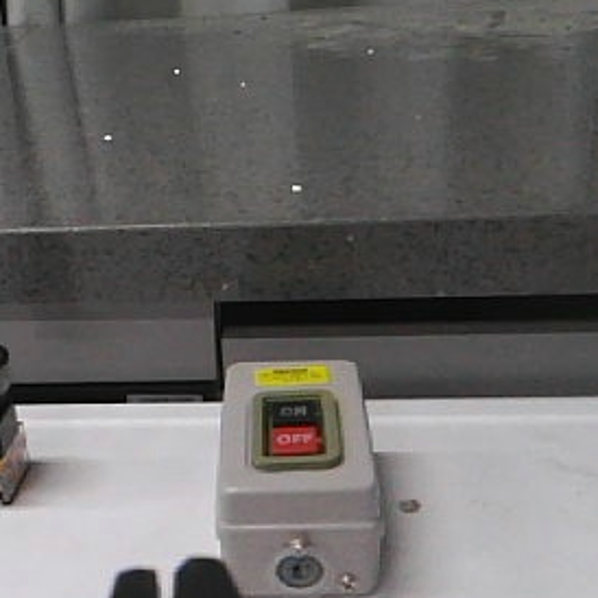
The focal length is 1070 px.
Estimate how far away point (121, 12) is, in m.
1.092
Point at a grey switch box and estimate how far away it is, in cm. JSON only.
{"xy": [295, 465], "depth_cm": 38.4}
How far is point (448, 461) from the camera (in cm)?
47.2
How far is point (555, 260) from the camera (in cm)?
47.4
